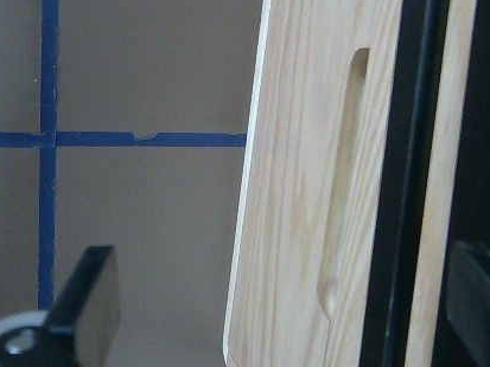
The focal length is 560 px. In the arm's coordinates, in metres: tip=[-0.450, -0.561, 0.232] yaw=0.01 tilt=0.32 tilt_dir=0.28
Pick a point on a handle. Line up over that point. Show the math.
Handle: pixel (410, 142)
Spot straight below the gripper: (164, 147)
Error right in the picture: about 0.026 m
Error up in the picture: about 0.037 m
Picture right, in the arm's axes = (cos(yaw), sin(yaw)) = (cos(0.01), sin(0.01)) = (1.000, 0.010)
Picture up, in the arm's axes = (-sin(yaw), cos(yaw)) = (-0.010, 1.000)
Move = error right * picture right + error up * picture up = 0.026 * (1.000, 0.010) + 0.037 * (-0.010, 1.000) = (0.026, 0.037) m
New position = tip + move = (-0.450, -0.561) + (0.026, 0.037) = (-0.424, -0.524) m
Length of the move = sqrt(0.026^2 + 0.037^2) = 0.045 m
Lined up to begin with (within 0.02 m)? 0.045 >= 0.02, so no
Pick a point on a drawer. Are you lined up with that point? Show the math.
Drawer: pixel (457, 117)
Spot straight below the gripper: (164, 147)
Error right in the picture: about 0.057 m
Error up in the picture: about 0.039 m
Picture right, in the arm's axes = (cos(yaw), sin(yaw)) = (cos(0.01), sin(0.01)) = (1.000, 0.010)
Picture up, in the arm's axes = (-sin(yaw), cos(yaw)) = (-0.010, 1.000)
Move = error right * picture right + error up * picture up = 0.057 * (1.000, 0.010) + 0.039 * (-0.010, 1.000) = (0.057, 0.040) m
New position = tip + move = (-0.450, -0.561) + (0.057, 0.040) = (-0.393, -0.521) m
Length of the move = sqrt(0.057^2 + 0.040^2) = 0.070 m
Lined up (within 0.02 m)? 0.070 >= 0.02, so no
